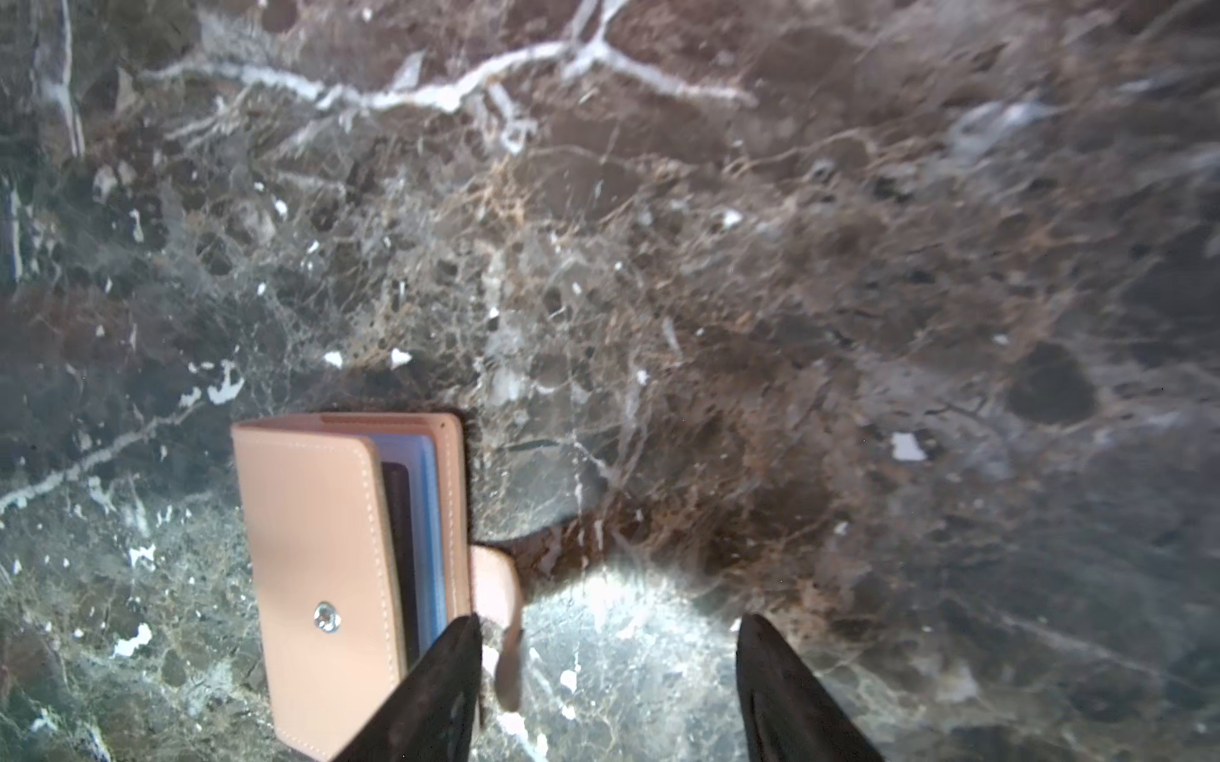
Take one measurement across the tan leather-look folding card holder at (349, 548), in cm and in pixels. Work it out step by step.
Real size ≈ 8.6 cm
Opposite edges: (256, 595), (509, 558)
Apparent size = √((509 - 256)² + (595 - 558)²) = 256 px
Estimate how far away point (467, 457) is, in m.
0.139
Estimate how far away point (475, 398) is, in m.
0.137
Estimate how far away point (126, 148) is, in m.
0.174
